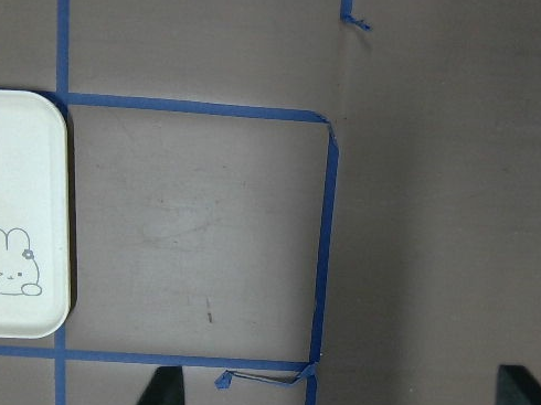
Say the depth of the spot at pixel (439, 383).
about 49.8 cm
Work out how far the spot at pixel (204, 284) is from the camera's viewpoint.
about 48.6 cm
Taking 60 cm as the threshold, is the spot at pixel (293, 25) beyond it from the camera? Answer yes or no.
no
Depth to the spot at pixel (224, 49), please.
about 44.6 cm
Distance of the spot at pixel (70, 330) from camera < 100 cm? Answer yes or no.
yes
Estimate the real-world distance between the spot at pixel (391, 30) and the spot at pixel (204, 284).
about 28.6 cm
In three-dimensional space, how far apart are the spot at pixel (70, 330) and the spot at pixel (224, 49)?
about 29.9 cm
Distance of the spot at pixel (442, 328) from the lens?
about 48.7 cm
